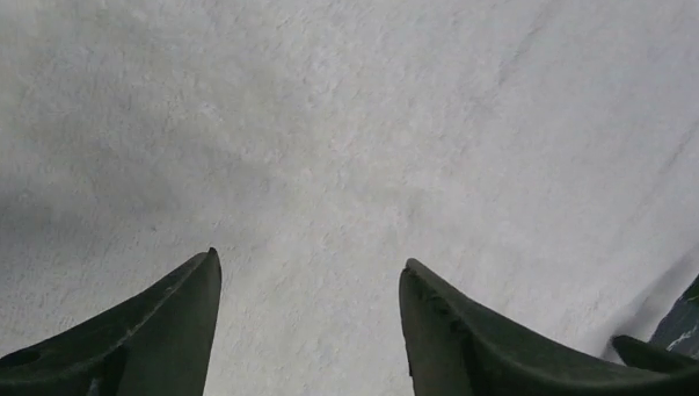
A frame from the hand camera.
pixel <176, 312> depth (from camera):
10.2cm
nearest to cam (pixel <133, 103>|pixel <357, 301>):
Pixel <133, 103>
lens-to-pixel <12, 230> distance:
13.7cm
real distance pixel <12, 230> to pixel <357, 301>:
14.9cm
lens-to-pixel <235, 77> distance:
15.5cm
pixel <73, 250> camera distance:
15.0cm
